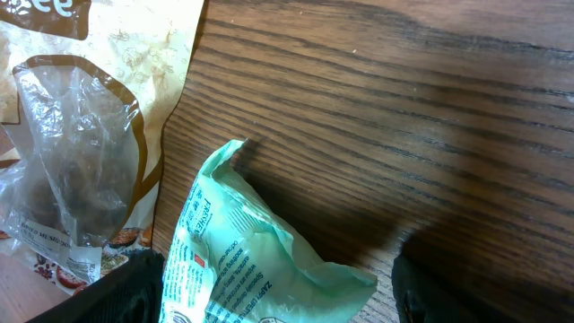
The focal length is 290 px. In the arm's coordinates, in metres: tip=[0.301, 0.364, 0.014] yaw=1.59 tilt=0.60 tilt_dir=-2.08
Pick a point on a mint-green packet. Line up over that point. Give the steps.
Mint-green packet: at (247, 274)
Where the gripper would land: (284, 266)
Error right in the picture ≈ -0.005 m
Error up in the picture ≈ 0.002 m
Picture right, in the arm's axes = (cos(yaw), sin(yaw)) = (cos(1.59), sin(1.59)) = (-0.019, 1.000)
Picture up, in the arm's axes = (-sin(yaw), cos(yaw)) = (-1.000, -0.019)
Move = error right × picture right + error up × picture up = -0.005 × (-0.019, 1.000) + 0.002 × (-1.000, -0.019) = (-0.002, -0.005) m
New position = tip + move = (0.301, 0.364) + (-0.002, -0.005) = (0.299, 0.359) m
Distance to move = √((-0.002)² + (-0.005)²) = 0.005 m
Lined up before moving (within 0.02 m)? 0.005 < 0.02, so yes
